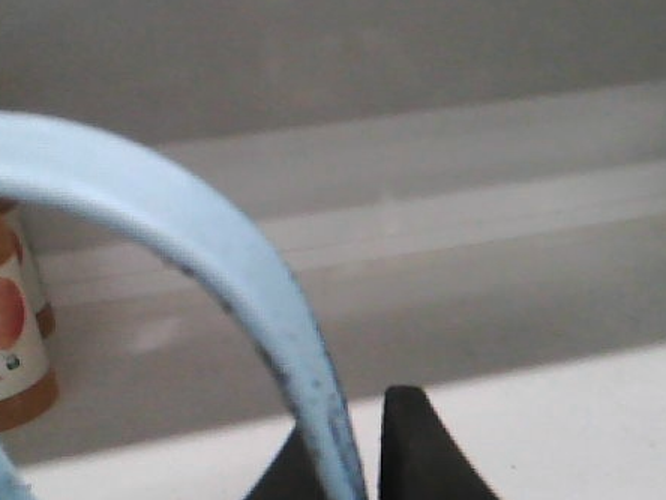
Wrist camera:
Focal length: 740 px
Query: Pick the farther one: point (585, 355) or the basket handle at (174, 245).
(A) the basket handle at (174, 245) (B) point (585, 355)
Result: (B)
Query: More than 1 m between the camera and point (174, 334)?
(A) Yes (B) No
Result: (B)
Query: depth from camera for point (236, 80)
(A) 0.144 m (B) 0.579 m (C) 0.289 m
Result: (B)
